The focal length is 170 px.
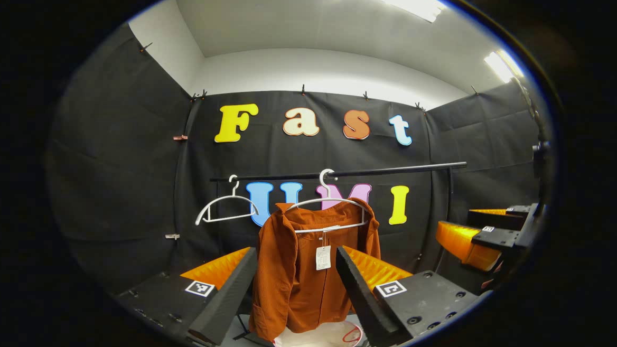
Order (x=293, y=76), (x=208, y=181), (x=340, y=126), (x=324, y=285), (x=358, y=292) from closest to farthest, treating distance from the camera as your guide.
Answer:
(x=358, y=292) < (x=324, y=285) < (x=208, y=181) < (x=340, y=126) < (x=293, y=76)

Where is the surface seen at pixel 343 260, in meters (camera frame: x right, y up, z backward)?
(0.031, -0.085, -0.125)

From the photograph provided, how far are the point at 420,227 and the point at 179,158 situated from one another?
75.04 inches

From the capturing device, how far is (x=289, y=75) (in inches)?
64.22

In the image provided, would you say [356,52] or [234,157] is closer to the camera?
[234,157]

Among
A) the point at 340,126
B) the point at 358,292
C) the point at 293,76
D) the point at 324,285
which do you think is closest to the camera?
the point at 358,292

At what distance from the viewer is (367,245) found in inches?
19.13

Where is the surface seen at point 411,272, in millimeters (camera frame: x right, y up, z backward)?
(935, -990, -1037)

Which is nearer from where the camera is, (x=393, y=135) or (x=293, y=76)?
(x=393, y=135)

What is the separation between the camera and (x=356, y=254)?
12.8cm

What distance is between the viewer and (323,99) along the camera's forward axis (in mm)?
1190

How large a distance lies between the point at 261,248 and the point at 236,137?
2.983ft

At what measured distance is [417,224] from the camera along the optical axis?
107.3 cm

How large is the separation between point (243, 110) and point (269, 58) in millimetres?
1288

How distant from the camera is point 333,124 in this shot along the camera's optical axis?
114.8 cm

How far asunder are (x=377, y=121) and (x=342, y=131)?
1.060 ft

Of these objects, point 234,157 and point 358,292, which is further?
point 234,157

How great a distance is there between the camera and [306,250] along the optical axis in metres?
0.473

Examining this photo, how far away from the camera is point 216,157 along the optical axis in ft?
3.309

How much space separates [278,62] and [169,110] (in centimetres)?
150.7

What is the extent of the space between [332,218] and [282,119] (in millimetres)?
880

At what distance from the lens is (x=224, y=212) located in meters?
0.951

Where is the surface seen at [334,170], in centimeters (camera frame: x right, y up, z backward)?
(16.5, 2.3, -107.2)
